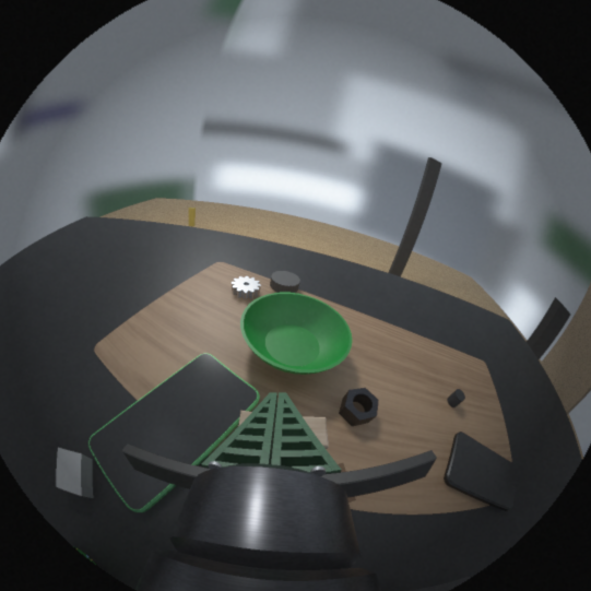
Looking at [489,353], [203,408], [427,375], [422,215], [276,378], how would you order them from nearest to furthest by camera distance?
[203,408]
[276,378]
[427,375]
[489,353]
[422,215]

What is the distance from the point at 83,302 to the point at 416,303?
1.992ft

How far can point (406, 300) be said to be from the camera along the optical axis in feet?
1.26

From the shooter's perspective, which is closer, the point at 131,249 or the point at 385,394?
the point at 385,394

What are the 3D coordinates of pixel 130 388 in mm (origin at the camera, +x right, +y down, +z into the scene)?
(-153, 86, 134)

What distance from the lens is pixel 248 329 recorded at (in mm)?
207

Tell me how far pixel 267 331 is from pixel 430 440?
0.22m

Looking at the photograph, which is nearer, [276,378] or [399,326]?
[276,378]

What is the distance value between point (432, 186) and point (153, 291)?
94.97 inches

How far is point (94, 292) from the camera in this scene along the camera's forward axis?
0.702 feet

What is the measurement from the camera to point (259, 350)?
0.652 ft

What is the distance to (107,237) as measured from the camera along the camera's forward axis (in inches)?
14.63

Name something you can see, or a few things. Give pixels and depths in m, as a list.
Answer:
- nut (365, 402): 0.173 m
- cap (284, 282): 0.311 m
- bowl (296, 332): 0.243 m
- phone (173, 426): 0.117 m
- gear (246, 291): 0.277 m

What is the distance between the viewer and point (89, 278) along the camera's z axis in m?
0.23

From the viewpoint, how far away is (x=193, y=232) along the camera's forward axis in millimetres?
467

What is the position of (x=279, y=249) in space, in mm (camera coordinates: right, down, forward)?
(-37, -104, 459)

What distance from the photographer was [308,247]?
274.8cm

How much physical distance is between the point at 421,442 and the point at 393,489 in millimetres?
60
